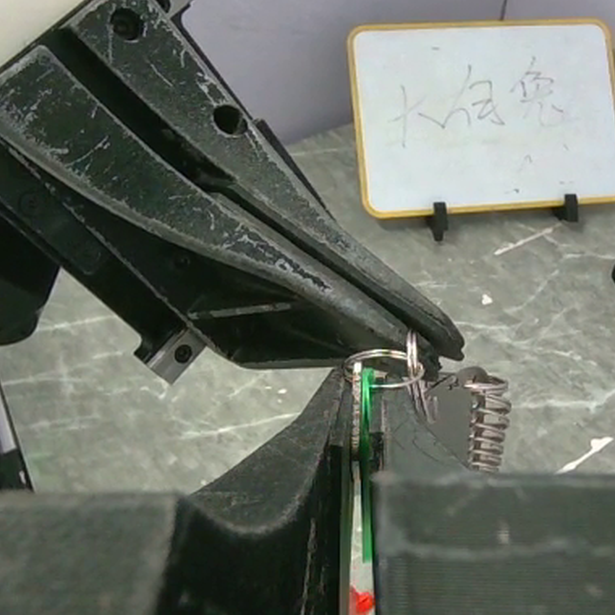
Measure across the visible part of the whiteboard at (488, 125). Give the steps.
Actual size ≈ 21.1 cm
Opposite edges: (481, 23), (494, 210)
Apparent size = √((494 - 481)² + (210 - 23)²) = 187 px
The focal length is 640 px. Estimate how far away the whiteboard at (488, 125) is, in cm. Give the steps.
Depth = focal length × actual size / apparent size = 640 × 21.1 / 187 = 72.2 cm
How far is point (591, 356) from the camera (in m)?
0.602
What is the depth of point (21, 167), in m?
0.157
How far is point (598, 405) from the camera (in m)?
0.570
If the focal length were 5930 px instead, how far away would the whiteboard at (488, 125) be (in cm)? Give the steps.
Depth = focal length × actual size / apparent size = 5930 × 21.1 / 187 = 669.1 cm
